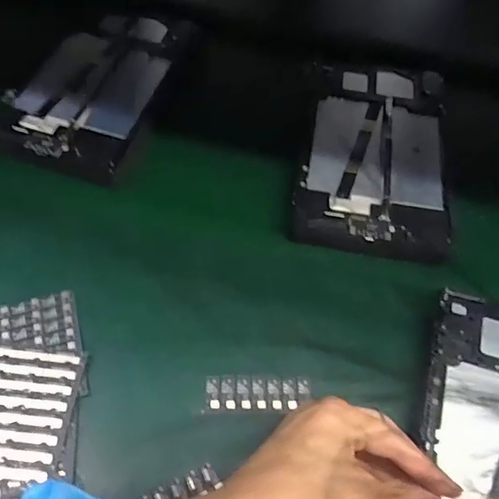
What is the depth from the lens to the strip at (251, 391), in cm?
38.1
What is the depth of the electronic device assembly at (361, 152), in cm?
51.0
